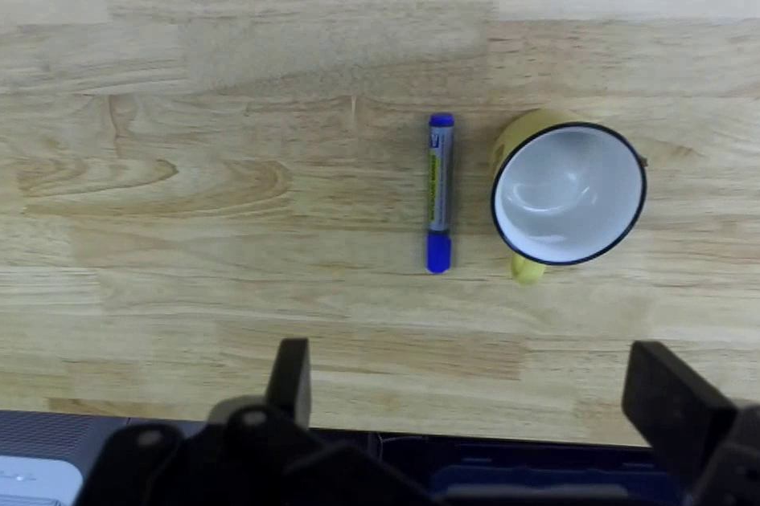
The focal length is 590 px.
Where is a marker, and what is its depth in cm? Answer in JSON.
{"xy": [439, 193], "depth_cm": 45.7}
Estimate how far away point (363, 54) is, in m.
0.433
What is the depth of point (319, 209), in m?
0.491
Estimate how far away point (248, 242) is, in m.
0.511
